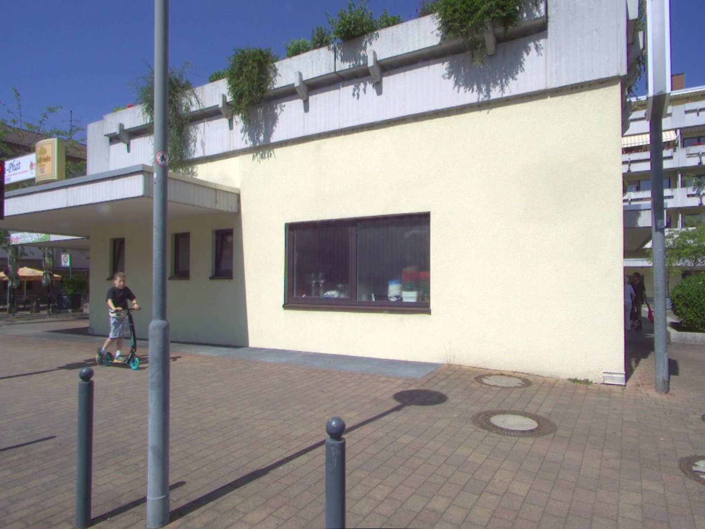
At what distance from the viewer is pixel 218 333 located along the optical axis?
916 cm

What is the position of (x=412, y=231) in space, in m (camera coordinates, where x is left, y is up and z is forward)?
(-1.00, 0.53, 7.12)

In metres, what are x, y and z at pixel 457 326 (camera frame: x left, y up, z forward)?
(-1.62, -0.92, 6.55)

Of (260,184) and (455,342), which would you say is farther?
(260,184)

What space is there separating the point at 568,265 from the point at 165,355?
6.83 metres

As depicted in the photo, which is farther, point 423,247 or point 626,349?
point 423,247

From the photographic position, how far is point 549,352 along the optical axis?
232 inches

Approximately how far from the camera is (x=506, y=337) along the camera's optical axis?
20.3ft

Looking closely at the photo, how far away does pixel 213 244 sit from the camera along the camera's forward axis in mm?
9411

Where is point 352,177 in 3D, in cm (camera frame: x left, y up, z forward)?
(0, 146, 757)

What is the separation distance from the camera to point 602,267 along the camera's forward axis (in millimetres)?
5609

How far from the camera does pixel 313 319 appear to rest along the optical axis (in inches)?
312

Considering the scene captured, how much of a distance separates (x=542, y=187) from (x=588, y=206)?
652mm

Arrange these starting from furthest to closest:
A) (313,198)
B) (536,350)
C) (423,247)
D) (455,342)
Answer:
(313,198)
(423,247)
(455,342)
(536,350)

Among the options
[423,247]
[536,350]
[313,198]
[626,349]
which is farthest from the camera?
[313,198]

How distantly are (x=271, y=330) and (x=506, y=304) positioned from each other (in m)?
4.47

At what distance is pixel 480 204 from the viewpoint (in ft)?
21.2

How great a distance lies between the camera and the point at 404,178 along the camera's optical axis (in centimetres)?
708

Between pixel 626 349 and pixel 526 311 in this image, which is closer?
pixel 626 349

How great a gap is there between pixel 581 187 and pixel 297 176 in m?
4.84

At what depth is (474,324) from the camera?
6.41 meters

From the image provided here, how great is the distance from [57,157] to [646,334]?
1483 centimetres

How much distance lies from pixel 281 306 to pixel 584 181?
5.51 metres
